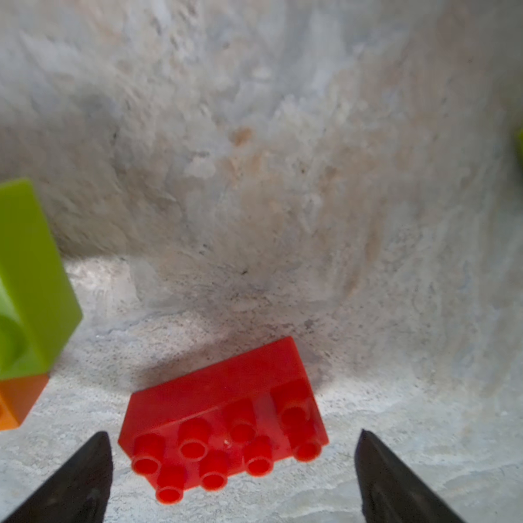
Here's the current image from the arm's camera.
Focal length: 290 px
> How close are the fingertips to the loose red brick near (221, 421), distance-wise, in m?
About 0.010 m straight-line.
